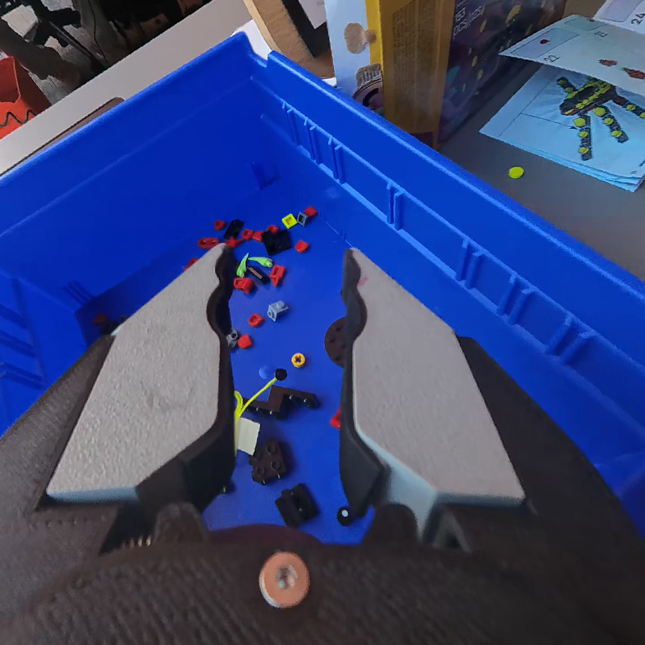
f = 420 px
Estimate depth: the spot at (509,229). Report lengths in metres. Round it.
0.15 metres.

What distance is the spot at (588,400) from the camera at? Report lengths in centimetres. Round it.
17 centimetres.

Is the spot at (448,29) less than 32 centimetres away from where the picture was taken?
Yes.

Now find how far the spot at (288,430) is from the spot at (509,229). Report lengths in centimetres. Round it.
15 centimetres.

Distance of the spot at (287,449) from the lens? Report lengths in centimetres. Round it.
22 centimetres.

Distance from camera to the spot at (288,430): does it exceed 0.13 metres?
Yes.

